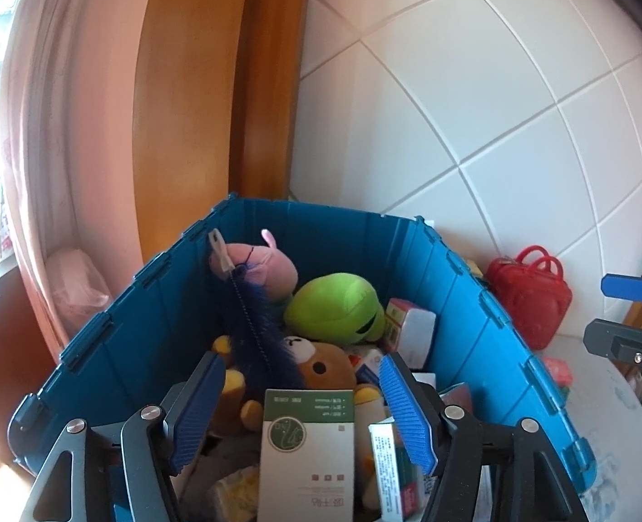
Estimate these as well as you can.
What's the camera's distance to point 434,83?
Around 0.563 m
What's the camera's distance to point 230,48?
Around 0.454 m
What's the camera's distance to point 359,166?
Around 0.687 m
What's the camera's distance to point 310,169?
Around 0.708 m
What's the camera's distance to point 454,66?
Around 0.530 m
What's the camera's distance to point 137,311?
Around 0.215 m
